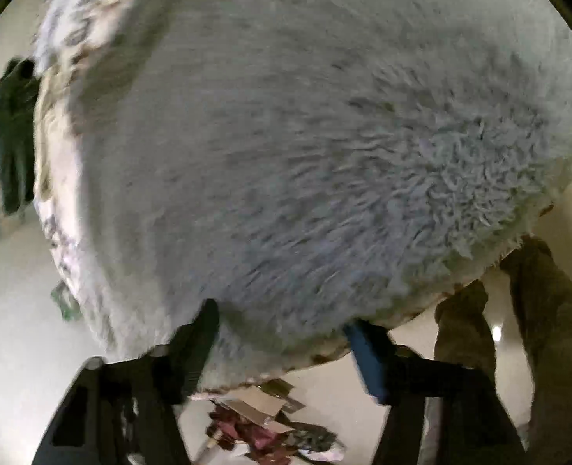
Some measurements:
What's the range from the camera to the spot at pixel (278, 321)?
0.112 meters.

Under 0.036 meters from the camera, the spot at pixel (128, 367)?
Nope.

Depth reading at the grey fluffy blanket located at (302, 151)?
0.097 meters.

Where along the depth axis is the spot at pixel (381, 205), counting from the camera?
0.088 meters.

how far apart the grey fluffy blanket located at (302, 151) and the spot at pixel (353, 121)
0.025 meters.

